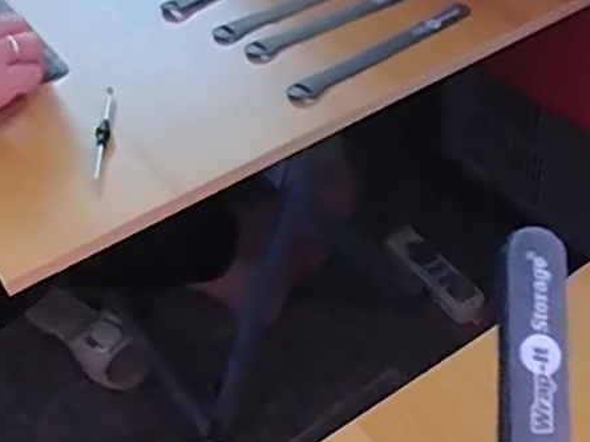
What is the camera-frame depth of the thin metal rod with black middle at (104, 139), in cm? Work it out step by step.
Opposite edges: (111, 87), (95, 179)
True span across the view ≈ 7.0 cm
Span in the image = √((111 - 95)² + (179 - 87)²) = 93 px
Focal length ≈ 770 px
Depth = focal length × true span / span in the image = 770 × 7.0 / 93 = 58.0 cm
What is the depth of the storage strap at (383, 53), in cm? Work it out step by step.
Opposite edges: (289, 100), (470, 9)
True span across the view ≈ 17.3 cm
Span in the image = √((470 - 289)² + (100 - 9)²) = 203 px
Depth = focal length × true span / span in the image = 770 × 17.3 / 203 = 65.6 cm
